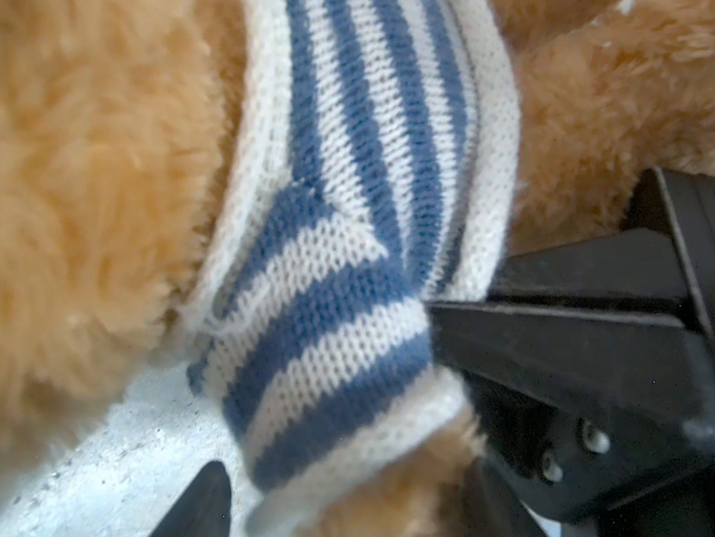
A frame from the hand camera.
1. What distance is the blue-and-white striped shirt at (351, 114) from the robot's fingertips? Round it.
7 cm.
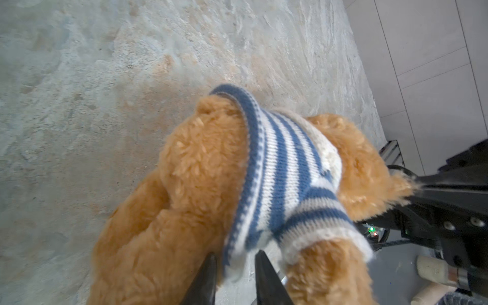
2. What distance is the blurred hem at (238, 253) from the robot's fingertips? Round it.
2 cm.
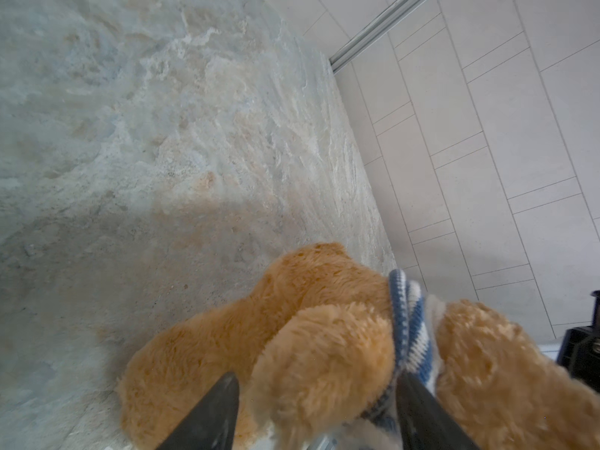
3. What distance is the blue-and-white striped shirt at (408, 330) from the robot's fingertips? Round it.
5 cm.
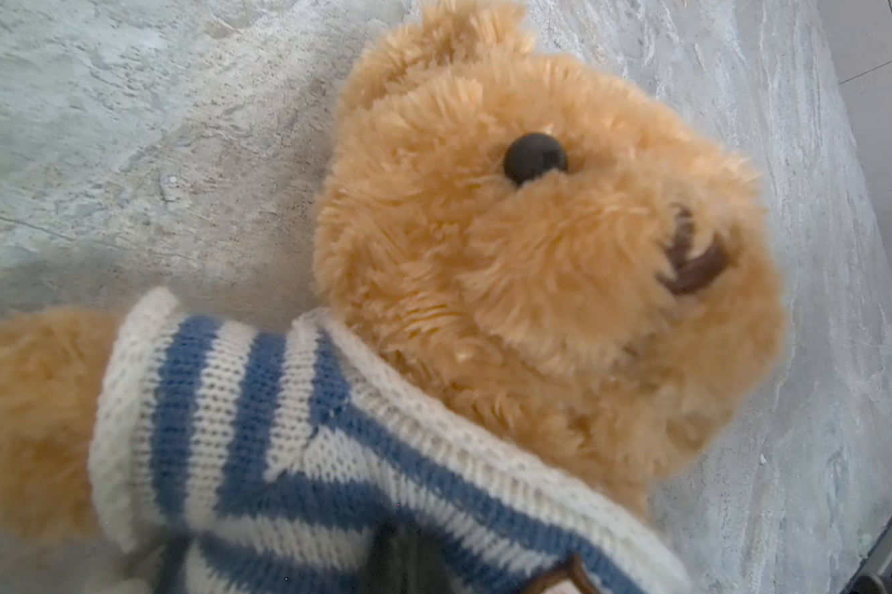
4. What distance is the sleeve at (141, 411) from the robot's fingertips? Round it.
6 cm.
